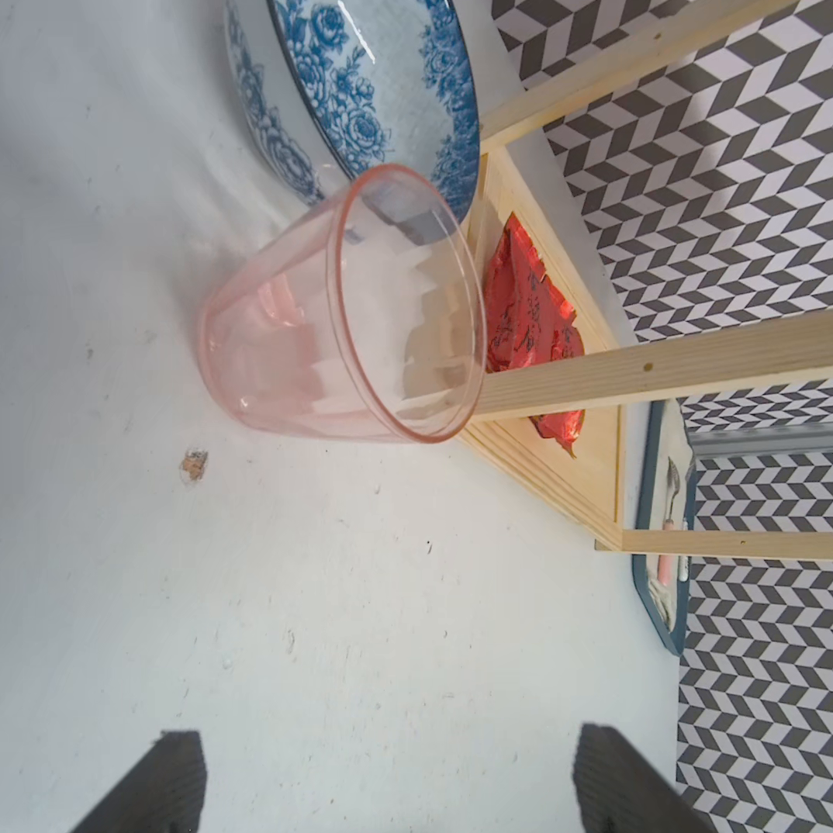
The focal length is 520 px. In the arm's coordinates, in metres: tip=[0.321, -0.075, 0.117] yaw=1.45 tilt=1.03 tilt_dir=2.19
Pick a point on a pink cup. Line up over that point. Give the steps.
Pink cup: pixel (323, 285)
Going straight down, the gripper lands at: (107, 659)
Error right in the image ≈ 0.008 m
Error up in the image ≈ 0.091 m
Image right, in the arm's axes = (cos(yaw), sin(yaw)) = (cos(1.45), sin(1.45)) = (0.121, 0.993)
Image up, in the arm's axes = (-sin(yaw), cos(yaw)) = (-0.993, 0.121)
Move = error right · image right + error up · image up = 0.008 · (0.121, 0.993) + 0.091 · (-0.993, 0.121) = (-0.089, 0.019) m
Target = tip + move = (0.321, -0.075) + (-0.089, 0.019) = (0.232, -0.056) m
Length of the move = √((-0.089)² + 0.019²) = 0.091 m
Lined up before the move (within 0.02 m)? 0.091 ≥ 0.02, so no
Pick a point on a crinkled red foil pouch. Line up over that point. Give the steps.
Crinkled red foil pouch: pixel (530, 314)
Going straight down, the gripper lands at: (107, 659)
Error right in the image ≈ 0.205 m
Error up in the image ≈ 0.151 m
Image right, in the arm's axes = (cos(yaw), sin(yaw)) = (cos(1.45), sin(1.45)) = (0.121, 0.993)
Image up, in the arm's axes = (-sin(yaw), cos(yaw)) = (-0.993, 0.121)
Move = error right · image right + error up · image up = 0.205 · (0.121, 0.993) + 0.151 · (-0.993, 0.121) = (-0.125, 0.222) m
Target = tip + move = (0.321, -0.075) + (-0.125, 0.222) = (0.196, 0.147) m
Length of the move = √((-0.125)² + 0.222²) = 0.255 m
Lined up before the move (within 0.02 m)? 0.255 ≥ 0.02, so no
